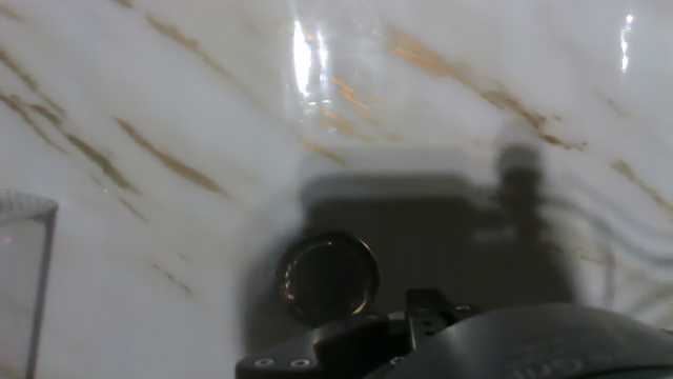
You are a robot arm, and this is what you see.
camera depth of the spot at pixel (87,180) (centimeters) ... 27.2
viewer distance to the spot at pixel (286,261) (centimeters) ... 28.2
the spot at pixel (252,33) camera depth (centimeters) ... 26.4
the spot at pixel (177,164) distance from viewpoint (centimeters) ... 27.3
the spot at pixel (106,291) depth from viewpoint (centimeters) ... 28.1
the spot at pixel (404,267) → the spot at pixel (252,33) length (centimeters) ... 16.1
